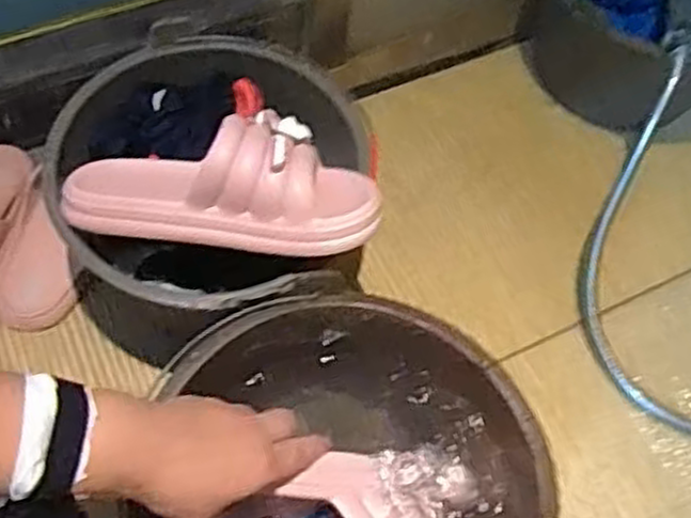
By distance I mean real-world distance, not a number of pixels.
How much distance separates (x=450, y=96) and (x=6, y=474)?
2.256 ft

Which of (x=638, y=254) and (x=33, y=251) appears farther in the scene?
(x=638, y=254)

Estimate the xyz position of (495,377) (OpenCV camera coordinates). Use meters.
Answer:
(0.107, 0.084, 0.587)

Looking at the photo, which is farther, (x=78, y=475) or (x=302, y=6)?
(x=302, y=6)

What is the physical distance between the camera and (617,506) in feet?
2.443

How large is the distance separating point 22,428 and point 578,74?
76.3 centimetres

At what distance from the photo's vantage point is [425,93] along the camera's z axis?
94.8 centimetres

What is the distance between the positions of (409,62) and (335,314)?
51.5 centimetres

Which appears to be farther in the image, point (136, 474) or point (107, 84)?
point (107, 84)

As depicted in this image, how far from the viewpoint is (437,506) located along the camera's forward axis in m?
0.606

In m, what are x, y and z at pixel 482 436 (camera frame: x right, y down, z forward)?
(0.103, 0.133, 0.624)

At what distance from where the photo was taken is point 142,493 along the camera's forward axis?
1.520ft

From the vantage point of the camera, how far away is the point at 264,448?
524 mm

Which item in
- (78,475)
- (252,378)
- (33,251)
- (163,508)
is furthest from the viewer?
(33,251)

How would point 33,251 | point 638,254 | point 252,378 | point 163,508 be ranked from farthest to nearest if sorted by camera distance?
point 638,254 → point 33,251 → point 252,378 → point 163,508

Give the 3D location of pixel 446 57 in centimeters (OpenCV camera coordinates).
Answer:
(13.4, -26.9, 103.6)

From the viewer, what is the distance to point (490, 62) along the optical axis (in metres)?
0.978

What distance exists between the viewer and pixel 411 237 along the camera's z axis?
0.851 m

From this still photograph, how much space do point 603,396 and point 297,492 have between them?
0.366 metres

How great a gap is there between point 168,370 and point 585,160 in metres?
0.565

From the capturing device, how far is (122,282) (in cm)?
61.9

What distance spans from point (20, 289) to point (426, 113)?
493 mm

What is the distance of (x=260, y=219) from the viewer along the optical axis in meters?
0.592
